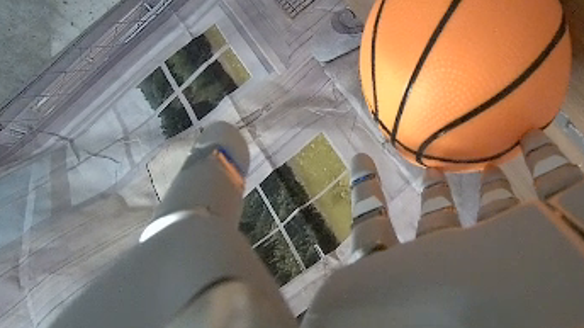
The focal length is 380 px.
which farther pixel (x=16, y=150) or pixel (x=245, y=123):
pixel (x=16, y=150)
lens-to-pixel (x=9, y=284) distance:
0.690 m
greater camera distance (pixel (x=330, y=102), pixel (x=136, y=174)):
pixel (x=136, y=174)
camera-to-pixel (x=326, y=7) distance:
0.694 m
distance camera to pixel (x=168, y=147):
0.729 m
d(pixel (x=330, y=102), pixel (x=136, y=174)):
0.356 m
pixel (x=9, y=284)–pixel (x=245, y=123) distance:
0.401 m
